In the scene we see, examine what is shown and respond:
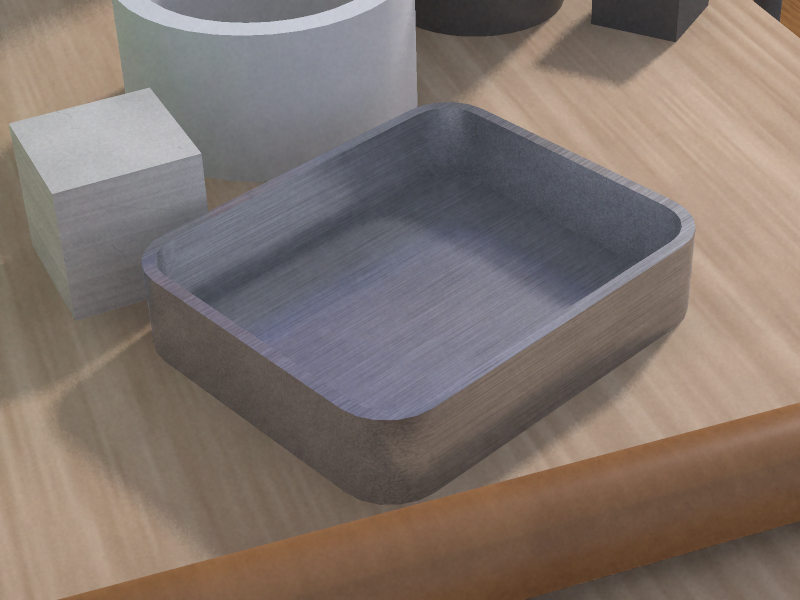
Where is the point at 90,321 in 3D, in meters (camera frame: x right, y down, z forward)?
(-0.081, 0.006, 0.427)

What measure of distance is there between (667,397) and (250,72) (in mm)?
152

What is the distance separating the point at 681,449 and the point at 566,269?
101 millimetres

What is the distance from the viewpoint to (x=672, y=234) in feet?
1.377

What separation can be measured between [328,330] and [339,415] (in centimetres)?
6.0

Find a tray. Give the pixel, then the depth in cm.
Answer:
(418, 295), 42.7 cm

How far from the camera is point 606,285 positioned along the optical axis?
391 mm

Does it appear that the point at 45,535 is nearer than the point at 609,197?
Yes

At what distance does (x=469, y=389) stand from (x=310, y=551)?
0.061m

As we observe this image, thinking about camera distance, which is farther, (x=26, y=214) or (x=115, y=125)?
(x=26, y=214)

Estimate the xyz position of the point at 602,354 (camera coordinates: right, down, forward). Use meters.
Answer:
(0.050, 0.013, 0.398)

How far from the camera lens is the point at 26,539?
14.27 inches

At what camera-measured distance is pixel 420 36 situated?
551 millimetres

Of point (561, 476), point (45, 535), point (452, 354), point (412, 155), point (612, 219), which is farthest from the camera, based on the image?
point (412, 155)

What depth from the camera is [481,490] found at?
0.337 m

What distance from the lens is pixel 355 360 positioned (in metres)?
0.406

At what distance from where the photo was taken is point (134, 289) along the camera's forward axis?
430 mm

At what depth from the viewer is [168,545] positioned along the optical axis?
360mm
